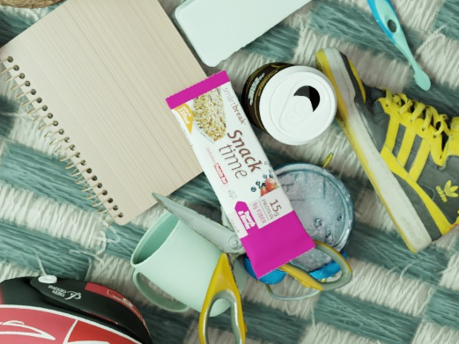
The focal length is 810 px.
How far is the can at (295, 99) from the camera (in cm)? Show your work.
Edges: (242, 103), (336, 103)
Actual span ~ 9.1 cm
Apparent span = 336 - 242 = 94 px
Distance from the camera = focal length * actual span / apparent span = 810 * 9.1 / 94 = 78.4 cm
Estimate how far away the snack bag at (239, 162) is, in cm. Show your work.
Edges: (194, 84), (285, 264)
Actual span ~ 19.6 cm
Apparent span = sqrt((285 - 194)**2 + (264 - 84)**2) = 202 px
Distance from the camera = focal length * actual span / apparent span = 810 * 19.6 / 202 = 78.6 cm
